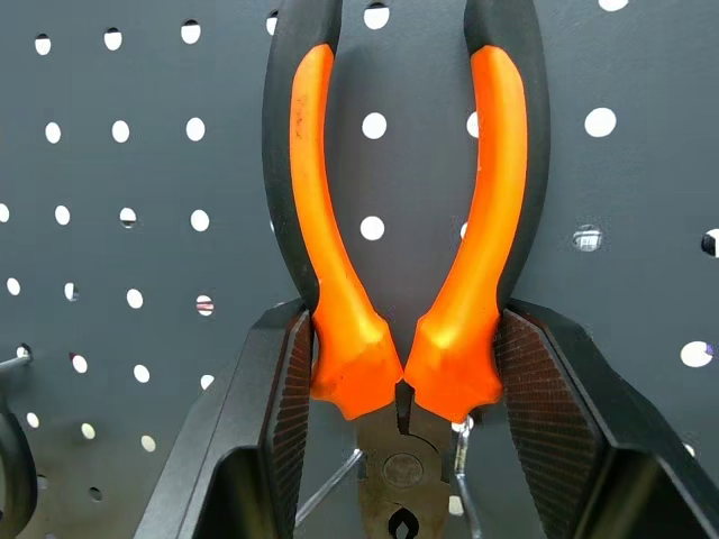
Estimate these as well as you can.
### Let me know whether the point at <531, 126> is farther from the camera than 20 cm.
No.

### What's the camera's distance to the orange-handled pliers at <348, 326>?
8.9 cm.

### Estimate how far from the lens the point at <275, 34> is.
8.3 cm.

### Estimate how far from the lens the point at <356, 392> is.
9.4 cm.

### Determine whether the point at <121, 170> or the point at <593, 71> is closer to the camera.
The point at <593, 71>.

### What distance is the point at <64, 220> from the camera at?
13.7 cm.

